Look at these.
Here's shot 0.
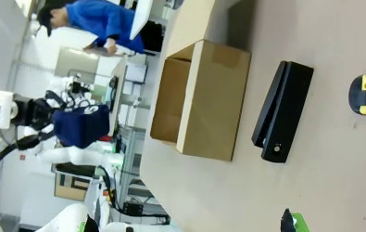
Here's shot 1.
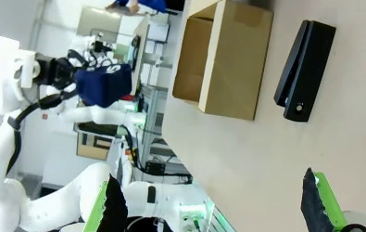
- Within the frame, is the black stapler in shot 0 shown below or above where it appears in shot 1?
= below
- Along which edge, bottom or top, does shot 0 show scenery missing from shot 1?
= top
